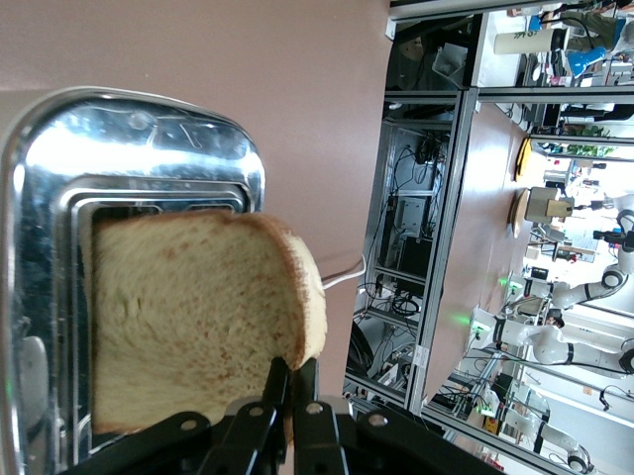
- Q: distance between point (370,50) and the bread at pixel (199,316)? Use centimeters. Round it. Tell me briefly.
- About 62 centimeters.
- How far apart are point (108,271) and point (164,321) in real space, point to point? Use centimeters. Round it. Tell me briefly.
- Roughly 4 centimeters in a straight line.
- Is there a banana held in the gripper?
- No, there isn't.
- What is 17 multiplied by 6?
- It's 102.
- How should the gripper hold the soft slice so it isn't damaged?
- Grip it gently, without squashing it.
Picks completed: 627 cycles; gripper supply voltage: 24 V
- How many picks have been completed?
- 627 cycles of picking have been completed.
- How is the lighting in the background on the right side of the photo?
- The background on the right is very bright and partly washed out.
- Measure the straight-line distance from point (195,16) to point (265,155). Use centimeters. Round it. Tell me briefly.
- Straight line: 18 centimeters.
